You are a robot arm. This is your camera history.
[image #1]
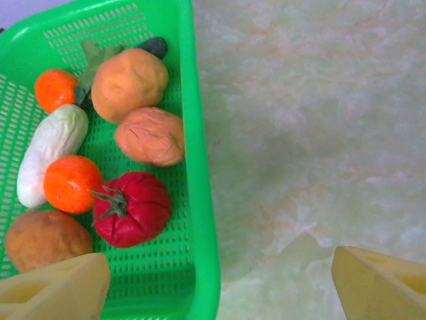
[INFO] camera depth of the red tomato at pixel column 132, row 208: 8.7 inches.
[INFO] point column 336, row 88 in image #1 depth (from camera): 11.5 inches.
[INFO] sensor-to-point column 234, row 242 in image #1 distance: 10.1 inches.
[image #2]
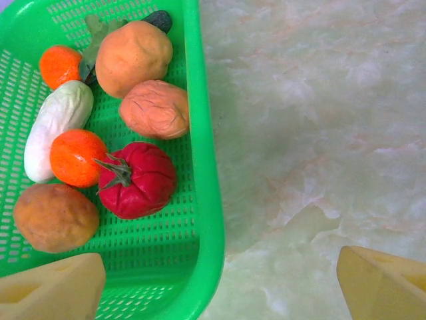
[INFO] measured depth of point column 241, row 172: 10.6 inches.
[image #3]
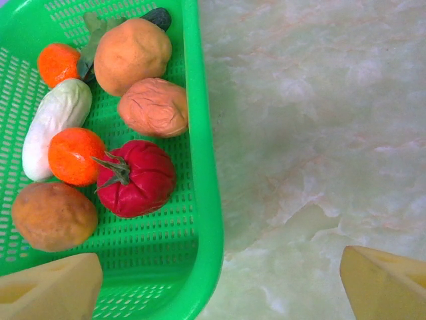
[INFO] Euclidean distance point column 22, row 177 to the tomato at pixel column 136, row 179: 6.7 inches.
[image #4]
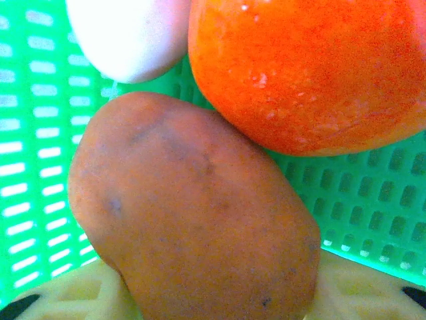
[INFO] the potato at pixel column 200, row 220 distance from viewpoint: 2.4 inches.
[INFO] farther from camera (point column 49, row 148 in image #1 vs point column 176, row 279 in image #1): Point column 49, row 148 in image #1.
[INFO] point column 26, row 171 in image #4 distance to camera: 3.4 inches.
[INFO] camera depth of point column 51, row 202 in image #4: 3.7 inches.
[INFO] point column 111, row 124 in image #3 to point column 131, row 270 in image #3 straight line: 6.9 inches.
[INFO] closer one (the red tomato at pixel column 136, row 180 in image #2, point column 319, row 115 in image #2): The red tomato at pixel column 136, row 180 in image #2.
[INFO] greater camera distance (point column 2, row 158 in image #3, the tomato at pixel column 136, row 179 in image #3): Point column 2, row 158 in image #3.
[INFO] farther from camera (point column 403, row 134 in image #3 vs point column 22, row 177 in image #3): Point column 22, row 177 in image #3.
